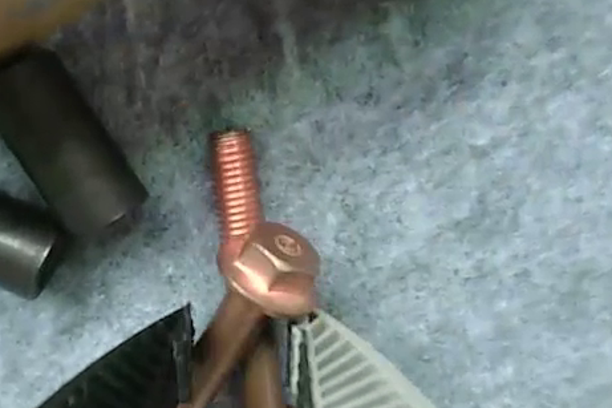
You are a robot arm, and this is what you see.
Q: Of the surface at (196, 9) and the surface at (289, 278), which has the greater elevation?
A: the surface at (289, 278)
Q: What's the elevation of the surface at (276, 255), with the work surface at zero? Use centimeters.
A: approx. 1.9 cm
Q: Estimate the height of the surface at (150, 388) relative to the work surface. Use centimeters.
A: approx. 3.2 cm
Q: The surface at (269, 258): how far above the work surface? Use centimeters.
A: approx. 2.0 cm
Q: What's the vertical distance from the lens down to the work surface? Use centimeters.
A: approx. 12.6 cm
